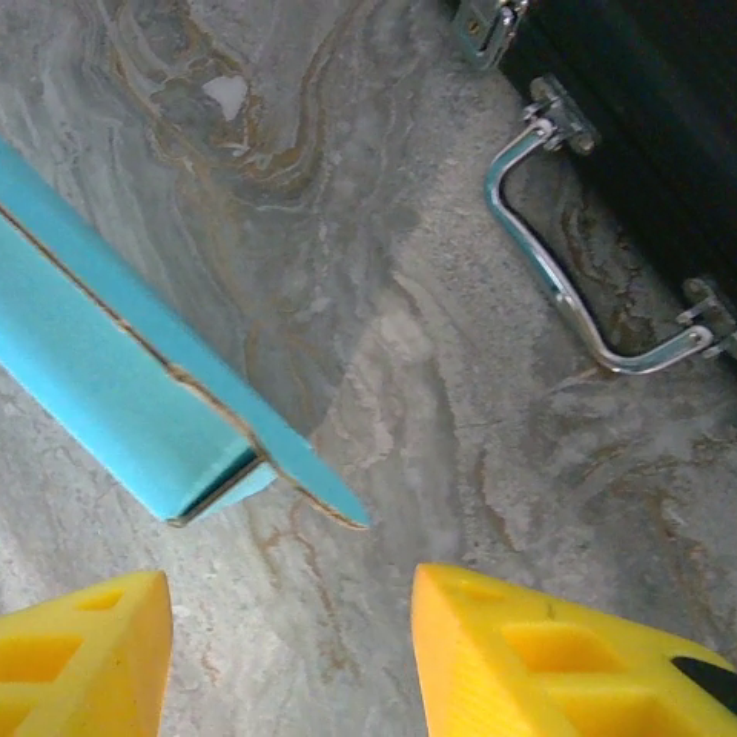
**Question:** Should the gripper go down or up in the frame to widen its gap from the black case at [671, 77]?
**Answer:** down

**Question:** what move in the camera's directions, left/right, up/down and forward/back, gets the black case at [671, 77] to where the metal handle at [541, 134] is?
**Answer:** left by 3 centimetres / down by 0 centimetres / forward by 4 centimetres

